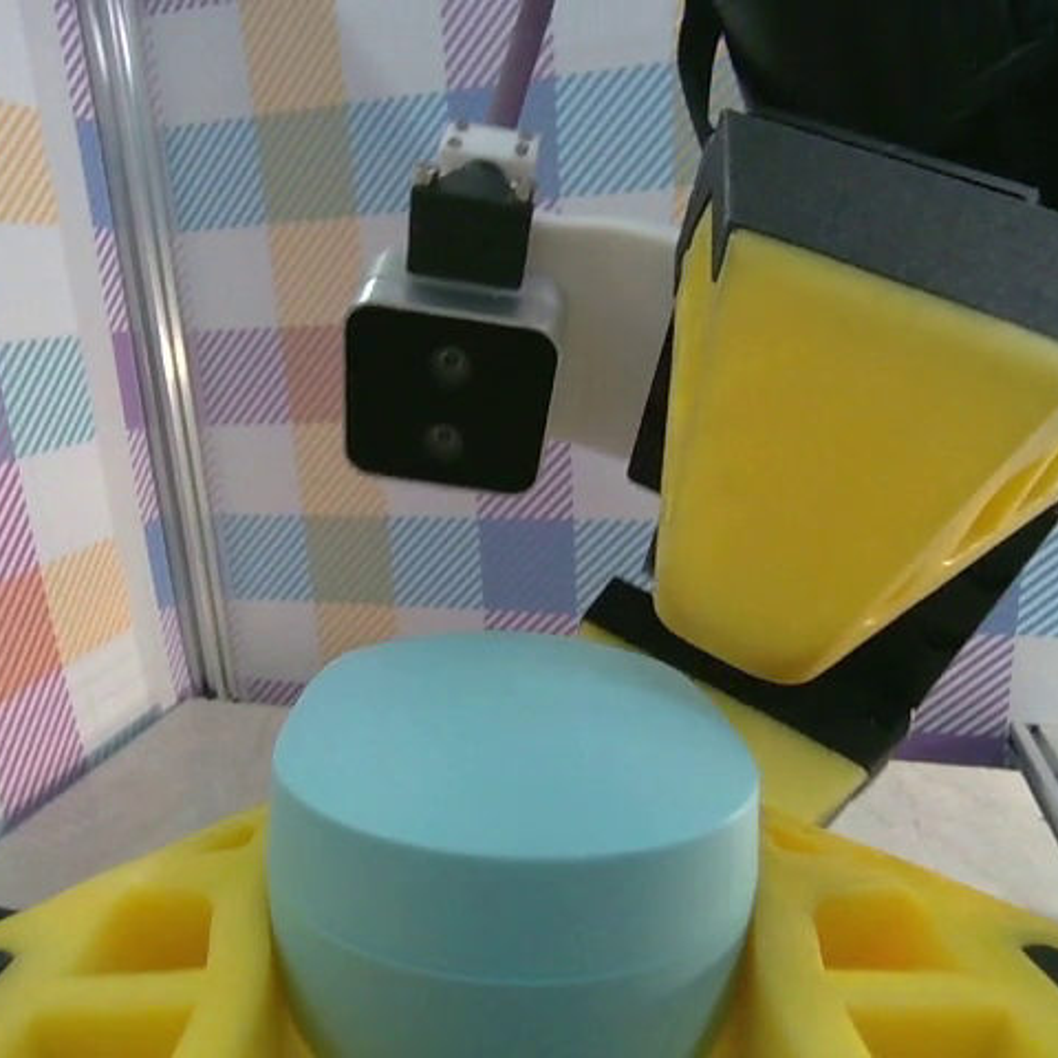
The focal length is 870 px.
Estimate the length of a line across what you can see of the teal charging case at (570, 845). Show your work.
True span ≈ 3.5 cm
Endpoints: (270, 845), (757, 845)
Span in the image = 757 - 270 = 487 px
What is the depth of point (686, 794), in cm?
6.1
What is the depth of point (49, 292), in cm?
69.9
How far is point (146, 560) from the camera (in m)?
0.821
